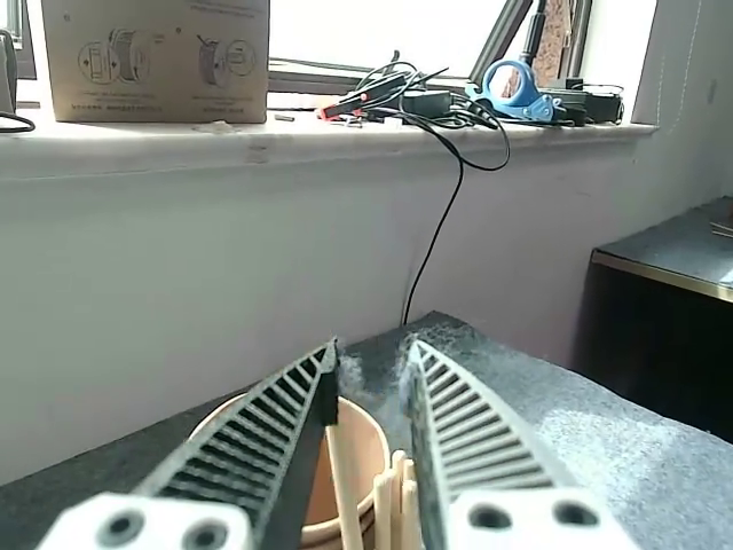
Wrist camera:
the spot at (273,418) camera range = 10.4 cm
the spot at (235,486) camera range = 8.7 cm
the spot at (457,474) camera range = 8.7 cm
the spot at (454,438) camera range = 9.5 cm
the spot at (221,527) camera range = 7.3 cm
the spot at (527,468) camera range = 8.7 cm
